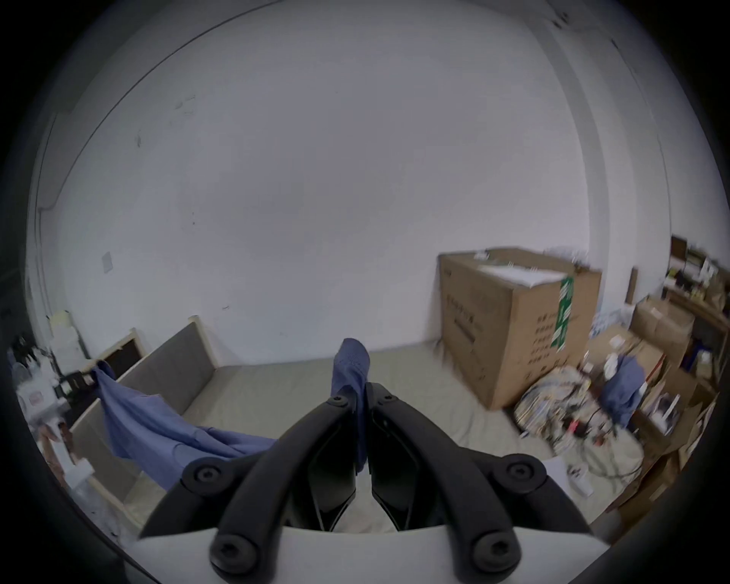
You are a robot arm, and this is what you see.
Report the depth value at the spot at column 226, row 148. In centimetres, please. Roughly is fine. Just the number. -> 84
Camera distance of the spot at column 344, row 142? In centimetres, please. Roughly is fine. Just the number. -> 88
Is the spot at column 488, row 301 less than 30 cm away from where the picture was taken? Reply YES or NO. -> NO
Please report how much more distance separates the camera from the spot at column 241, row 337 than from the spot at column 181, row 367. In centimetres, please. Roughly is fine. Just the number. -> 31
Find the distance between the spot at column 221, row 181 and the camera. In centimetres, please. Roughly is fine. Just the number. -> 90
Please verify whether the lens is less than 100 cm from the spot at column 550, row 351. Reply YES or NO. -> YES
